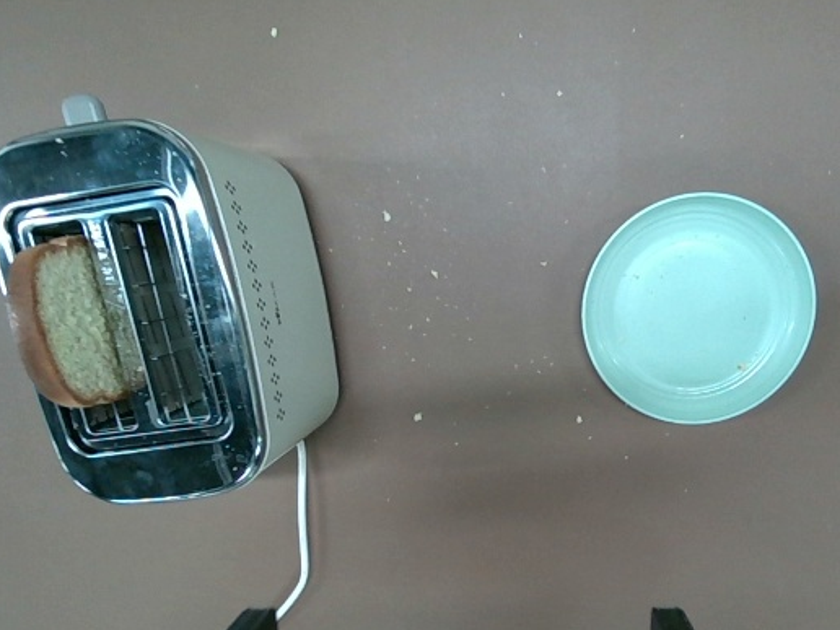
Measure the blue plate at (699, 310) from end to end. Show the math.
Real span ≈ 19.6 cm
Edges: (583, 307), (814, 307)
Span in pixels = 814 - 583 = 231 px
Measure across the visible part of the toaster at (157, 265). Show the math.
Real span ≈ 24.0 cm
Edges: (121, 120), (213, 491)
Span in pixels = sqrt((213 - 121)^2 + (491 - 120)^2) = 382 px
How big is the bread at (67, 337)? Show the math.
Real span ≈ 9.8 cm
Edges: (36, 246), (90, 405)
Span in pixels = sqrt((90 - 36)^2 + (405 - 246)^2) = 168 px
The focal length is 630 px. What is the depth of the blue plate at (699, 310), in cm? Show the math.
Distance from the camera = focal length * real span / span in pixels = 630 * 19.6 / 231 = 53.5 cm
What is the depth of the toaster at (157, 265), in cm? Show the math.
Distance from the camera = focal length * real span / span in pixels = 630 * 24.0 / 382 = 39.6 cm
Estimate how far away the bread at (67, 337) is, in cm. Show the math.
Distance from the camera = focal length * real span / span in pixels = 630 * 9.8 / 168 = 36.8 cm
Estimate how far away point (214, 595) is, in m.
0.65
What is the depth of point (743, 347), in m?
0.56
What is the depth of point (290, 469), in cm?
61.4
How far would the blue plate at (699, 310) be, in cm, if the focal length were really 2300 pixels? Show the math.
Distance from the camera = focal length * real span / span in pixels = 2300 * 19.6 / 231 = 195.2 cm
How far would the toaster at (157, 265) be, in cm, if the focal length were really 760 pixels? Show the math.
Distance from the camera = focal length * real span / span in pixels = 760 * 24.0 / 382 = 47.7 cm
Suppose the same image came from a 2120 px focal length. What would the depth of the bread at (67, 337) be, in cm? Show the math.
Distance from the camera = focal length * real span / span in pixels = 2120 * 9.8 / 168 = 123.7 cm
